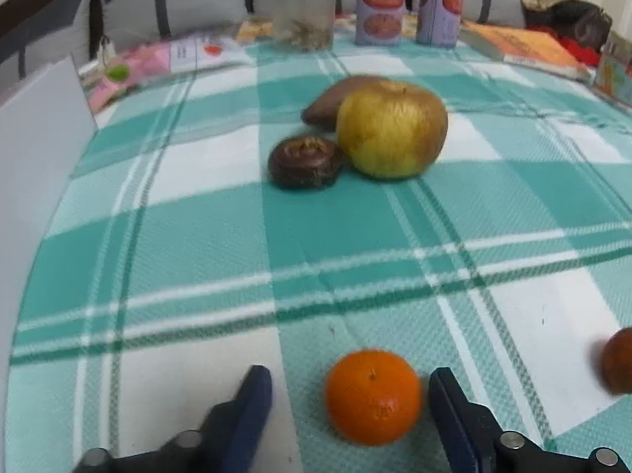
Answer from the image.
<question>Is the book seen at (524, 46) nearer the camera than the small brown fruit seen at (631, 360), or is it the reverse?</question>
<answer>The small brown fruit.</answer>
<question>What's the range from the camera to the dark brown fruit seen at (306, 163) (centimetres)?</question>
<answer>Roughly 17.7 cm.</answer>
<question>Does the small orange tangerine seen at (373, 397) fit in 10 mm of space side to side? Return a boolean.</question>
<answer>False</answer>
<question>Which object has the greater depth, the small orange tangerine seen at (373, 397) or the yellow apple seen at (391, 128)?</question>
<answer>The yellow apple.</answer>
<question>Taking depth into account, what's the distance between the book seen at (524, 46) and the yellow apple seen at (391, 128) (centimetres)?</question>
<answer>Roughly 47.2 cm.</answer>
